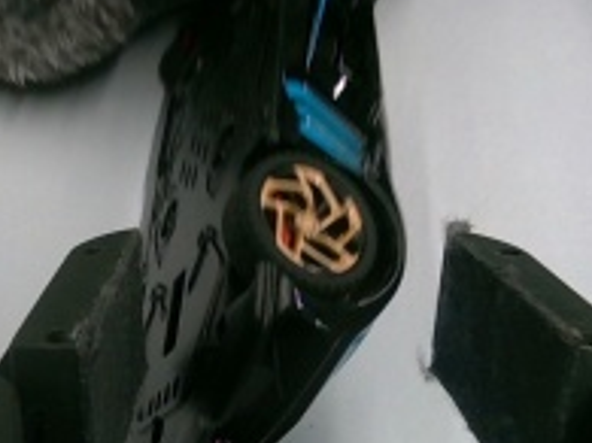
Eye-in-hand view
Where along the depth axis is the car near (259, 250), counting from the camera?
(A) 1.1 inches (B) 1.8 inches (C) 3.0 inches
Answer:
C
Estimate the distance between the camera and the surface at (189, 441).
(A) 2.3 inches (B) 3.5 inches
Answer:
B
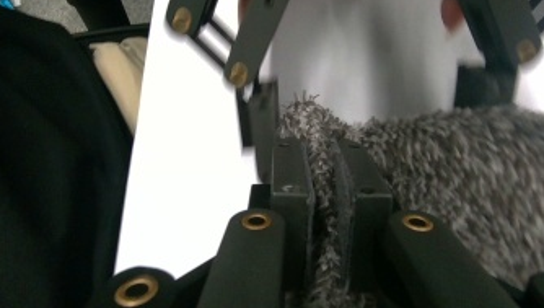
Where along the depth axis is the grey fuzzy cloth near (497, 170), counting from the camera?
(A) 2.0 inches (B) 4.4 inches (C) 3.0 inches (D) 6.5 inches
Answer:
C
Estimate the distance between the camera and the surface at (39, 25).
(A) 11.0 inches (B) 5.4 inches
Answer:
A
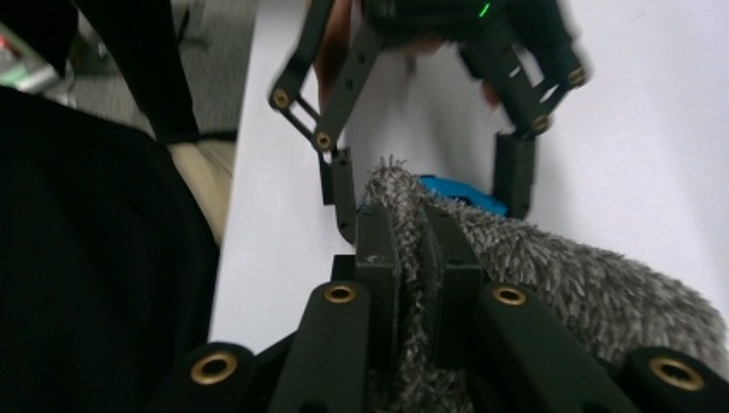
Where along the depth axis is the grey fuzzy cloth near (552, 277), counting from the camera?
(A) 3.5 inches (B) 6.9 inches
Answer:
A
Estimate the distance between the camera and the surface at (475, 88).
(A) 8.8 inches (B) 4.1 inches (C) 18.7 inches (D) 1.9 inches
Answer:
A
